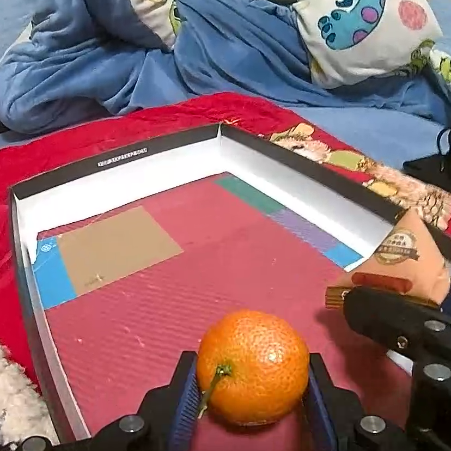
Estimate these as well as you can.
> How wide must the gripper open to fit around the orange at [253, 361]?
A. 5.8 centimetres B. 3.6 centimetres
B. 3.6 centimetres
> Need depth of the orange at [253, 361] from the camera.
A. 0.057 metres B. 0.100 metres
B. 0.100 metres
